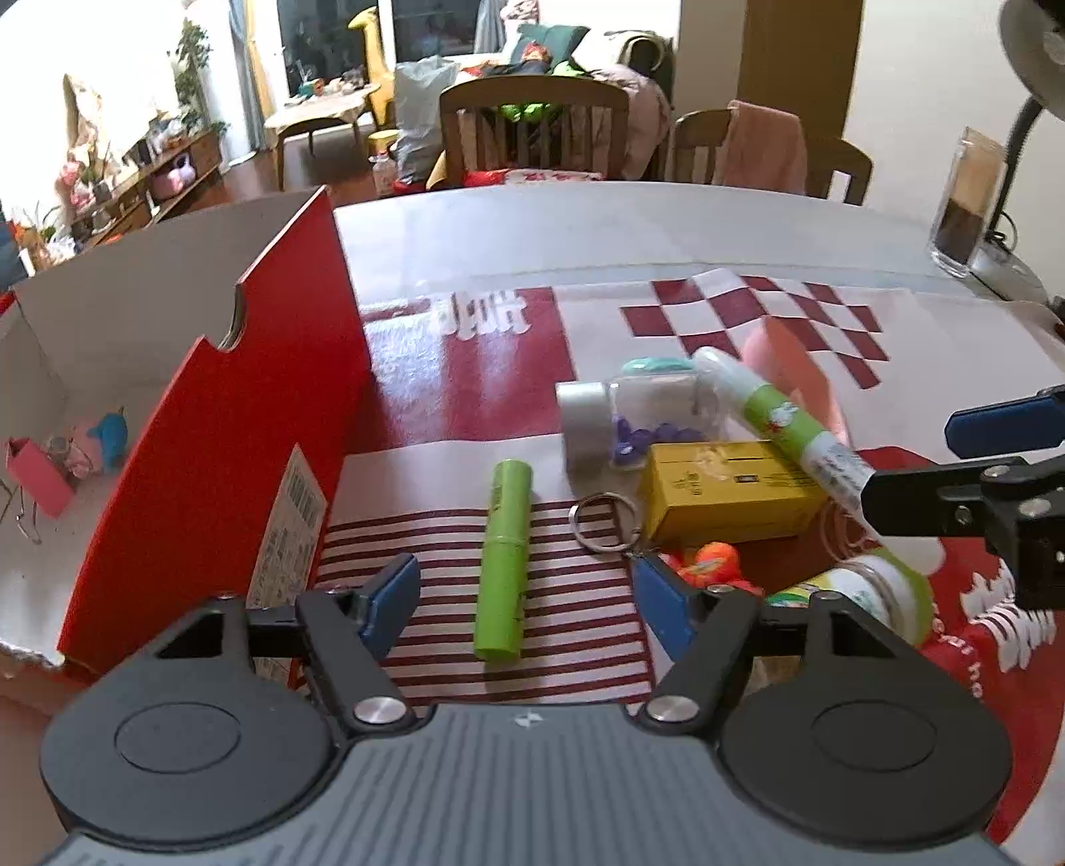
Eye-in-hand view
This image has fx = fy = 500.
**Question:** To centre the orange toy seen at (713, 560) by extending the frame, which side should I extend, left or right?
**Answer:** Right

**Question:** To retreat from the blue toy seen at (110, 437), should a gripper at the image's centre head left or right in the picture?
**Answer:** Right

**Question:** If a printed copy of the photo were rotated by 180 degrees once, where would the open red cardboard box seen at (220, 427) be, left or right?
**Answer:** Right

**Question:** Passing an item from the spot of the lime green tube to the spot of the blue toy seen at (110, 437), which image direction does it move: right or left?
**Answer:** Left

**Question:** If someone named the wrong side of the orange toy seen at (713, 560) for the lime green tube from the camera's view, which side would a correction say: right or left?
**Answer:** Left

